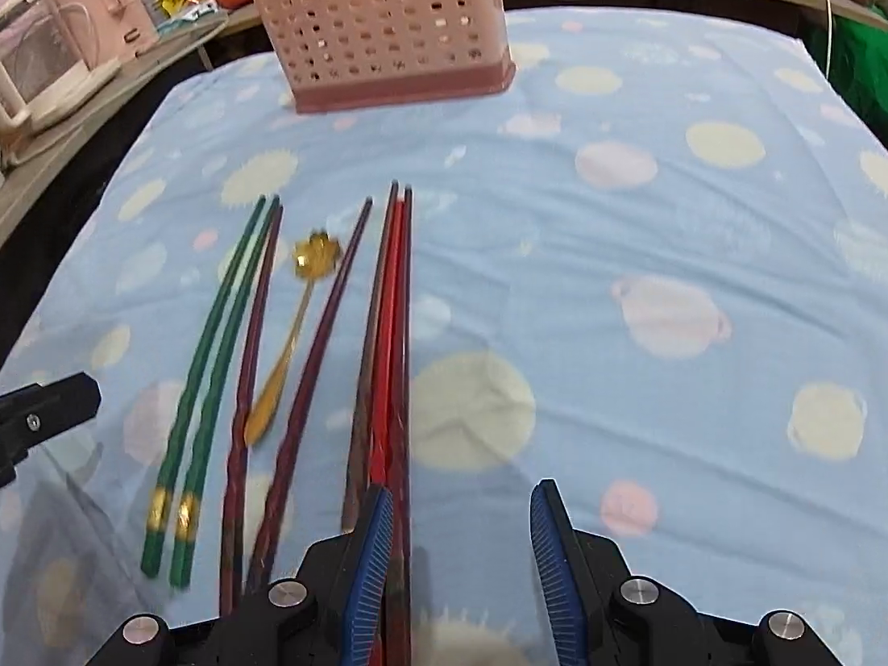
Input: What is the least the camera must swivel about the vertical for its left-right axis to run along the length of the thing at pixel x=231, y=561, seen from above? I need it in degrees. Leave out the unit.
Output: 82
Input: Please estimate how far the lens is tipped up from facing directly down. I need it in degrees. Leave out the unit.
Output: 39
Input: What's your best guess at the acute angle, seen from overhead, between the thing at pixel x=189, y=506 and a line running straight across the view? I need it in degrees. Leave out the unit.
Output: 74
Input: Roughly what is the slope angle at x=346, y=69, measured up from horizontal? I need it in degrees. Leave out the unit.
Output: 90
